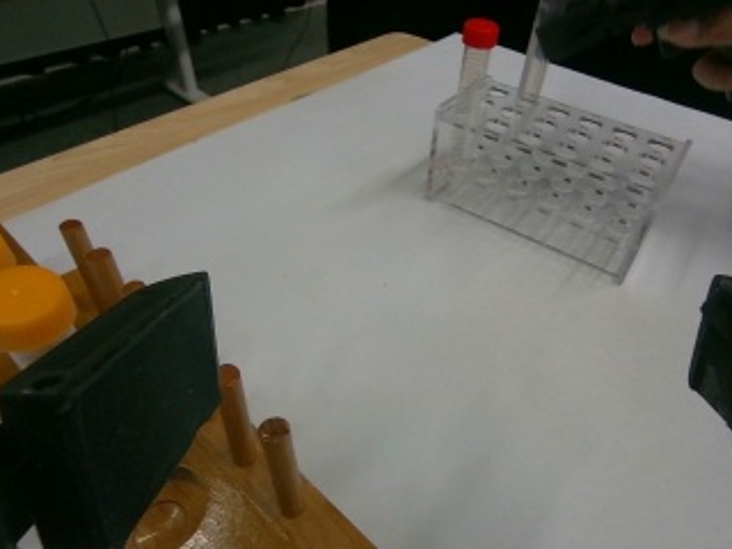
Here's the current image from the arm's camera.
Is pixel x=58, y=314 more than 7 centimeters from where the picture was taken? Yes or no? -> Yes.
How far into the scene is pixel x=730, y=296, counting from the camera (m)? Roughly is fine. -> 0.07
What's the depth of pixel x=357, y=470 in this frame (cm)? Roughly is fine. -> 22
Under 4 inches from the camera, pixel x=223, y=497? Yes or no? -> No.
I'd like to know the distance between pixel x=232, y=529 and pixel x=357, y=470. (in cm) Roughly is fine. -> 10
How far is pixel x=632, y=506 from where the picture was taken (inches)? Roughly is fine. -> 8
